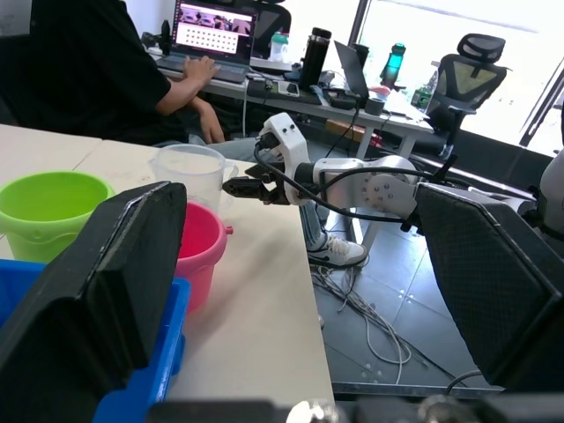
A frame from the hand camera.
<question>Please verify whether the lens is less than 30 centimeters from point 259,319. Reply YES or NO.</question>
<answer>NO</answer>
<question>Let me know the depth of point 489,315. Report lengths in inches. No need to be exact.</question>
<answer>3 inches</answer>
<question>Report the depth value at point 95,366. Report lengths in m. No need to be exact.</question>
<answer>0.06 meters</answer>
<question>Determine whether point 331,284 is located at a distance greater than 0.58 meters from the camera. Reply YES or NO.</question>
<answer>YES</answer>
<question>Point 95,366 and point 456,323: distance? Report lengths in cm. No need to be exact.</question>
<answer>8 centimeters</answer>
